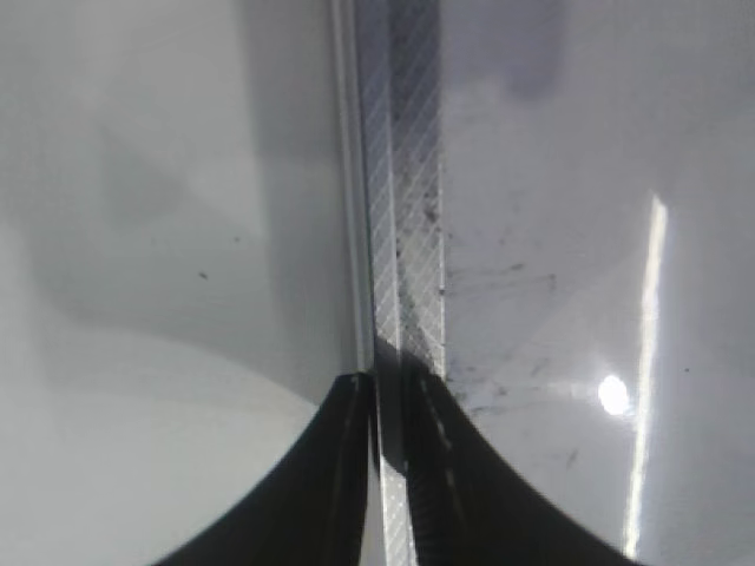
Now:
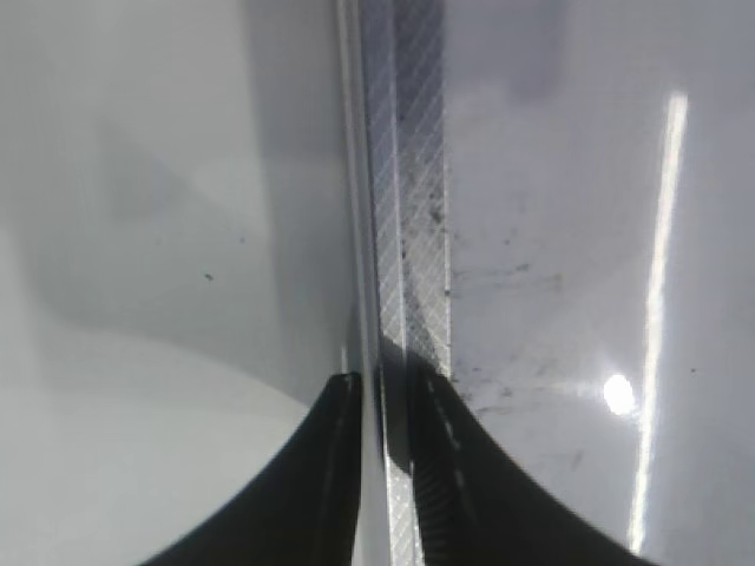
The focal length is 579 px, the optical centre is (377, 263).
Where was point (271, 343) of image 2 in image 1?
[267, 341]
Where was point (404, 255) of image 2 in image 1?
[398, 254]
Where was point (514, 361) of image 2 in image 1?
[506, 357]
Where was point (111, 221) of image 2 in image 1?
[108, 222]
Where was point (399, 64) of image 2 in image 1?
[390, 66]
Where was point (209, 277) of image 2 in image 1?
[204, 276]
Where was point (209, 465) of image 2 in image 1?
[206, 461]
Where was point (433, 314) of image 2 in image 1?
[428, 313]
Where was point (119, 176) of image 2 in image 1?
[116, 178]
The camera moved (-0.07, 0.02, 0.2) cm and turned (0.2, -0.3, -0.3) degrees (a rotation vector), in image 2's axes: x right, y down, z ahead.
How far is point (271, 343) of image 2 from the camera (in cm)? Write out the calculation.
Same point in image 1: (267, 341)
Lens distortion: small
With the camera's turn undone = (267, 341) rotated by (-0.2, 0.3, 0.3) degrees = (270, 342)
Disparity in x = 270 − 271 = -1 px, too small to triangulate
Depth by eye ≈ 11.7 cm
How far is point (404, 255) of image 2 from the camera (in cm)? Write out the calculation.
Same point in image 1: (398, 254)
Lens distortion: small
With the camera's turn undone = (398, 254) rotated by (-0.2, 0.3, 0.3) degrees = (401, 256)
Disparity in x = 401 − 404 = -3 px, too small to triangulate
Depth by eye ≈ 11.0 cm
